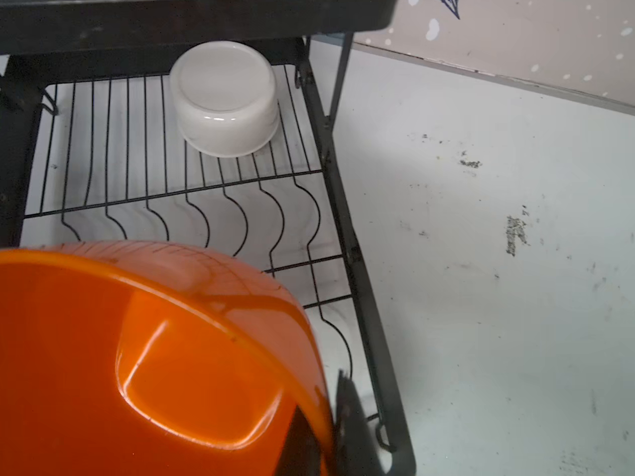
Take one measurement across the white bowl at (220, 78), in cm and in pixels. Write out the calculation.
Real span ≈ 9.2 cm
Edge pixels: (175, 105), (275, 93)
Apparent span = √((275 - 175)² + (105 - 93)²) = 101 px
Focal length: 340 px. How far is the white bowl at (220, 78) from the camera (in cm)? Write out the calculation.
Distance = focal length · real span / apparent span = 340 · 9.2 / 101 = 31.0 cm
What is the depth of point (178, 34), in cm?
12.7
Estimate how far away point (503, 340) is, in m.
0.329
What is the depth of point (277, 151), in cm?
36.7
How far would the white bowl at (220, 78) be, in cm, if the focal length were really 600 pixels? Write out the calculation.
Distance = focal length · real span / apparent span = 600 · 9.2 / 101 = 54.7 cm
